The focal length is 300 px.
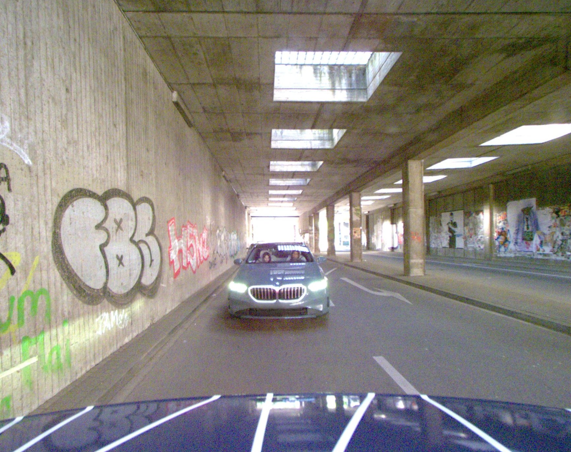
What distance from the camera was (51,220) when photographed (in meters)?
2.83

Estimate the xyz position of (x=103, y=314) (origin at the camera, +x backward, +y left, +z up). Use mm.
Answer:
(-3663, 2353, -1128)

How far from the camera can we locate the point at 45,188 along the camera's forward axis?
2810mm

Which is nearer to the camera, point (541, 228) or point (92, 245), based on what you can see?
point (92, 245)

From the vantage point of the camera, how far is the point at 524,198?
16.3 metres

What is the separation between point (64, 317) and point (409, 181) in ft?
34.5

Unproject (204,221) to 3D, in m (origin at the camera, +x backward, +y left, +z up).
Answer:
(-10.09, 2.82, 0.13)

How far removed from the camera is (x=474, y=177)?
59.4ft

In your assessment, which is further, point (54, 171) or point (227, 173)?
point (227, 173)

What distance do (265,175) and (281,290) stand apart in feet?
35.8

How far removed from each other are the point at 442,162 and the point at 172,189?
38.9 ft

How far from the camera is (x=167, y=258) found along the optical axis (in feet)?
20.4

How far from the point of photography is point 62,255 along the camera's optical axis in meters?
2.98

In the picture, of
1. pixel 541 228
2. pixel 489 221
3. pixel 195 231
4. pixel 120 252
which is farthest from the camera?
pixel 489 221

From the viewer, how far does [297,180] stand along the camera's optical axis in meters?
16.7

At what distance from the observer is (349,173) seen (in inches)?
603

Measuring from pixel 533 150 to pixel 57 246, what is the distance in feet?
50.8

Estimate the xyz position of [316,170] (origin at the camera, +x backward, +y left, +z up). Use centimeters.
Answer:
(-1507, -144, 271)

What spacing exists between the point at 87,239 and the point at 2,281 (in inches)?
47.1

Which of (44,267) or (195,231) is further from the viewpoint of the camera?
(195,231)

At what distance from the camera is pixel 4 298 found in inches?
89.5

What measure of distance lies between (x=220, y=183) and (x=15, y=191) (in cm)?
1155

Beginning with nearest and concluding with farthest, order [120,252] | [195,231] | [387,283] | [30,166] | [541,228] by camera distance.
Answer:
1. [30,166]
2. [120,252]
3. [195,231]
4. [387,283]
5. [541,228]
